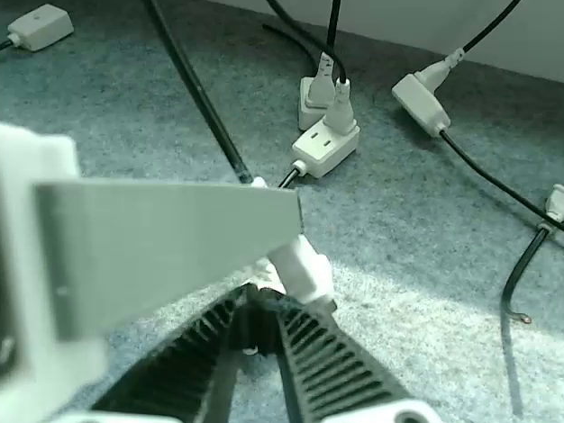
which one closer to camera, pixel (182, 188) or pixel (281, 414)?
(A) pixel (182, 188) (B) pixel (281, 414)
(A)
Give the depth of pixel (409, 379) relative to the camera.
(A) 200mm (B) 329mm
(A)
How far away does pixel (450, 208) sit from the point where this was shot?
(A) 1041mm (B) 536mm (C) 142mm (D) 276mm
(D)
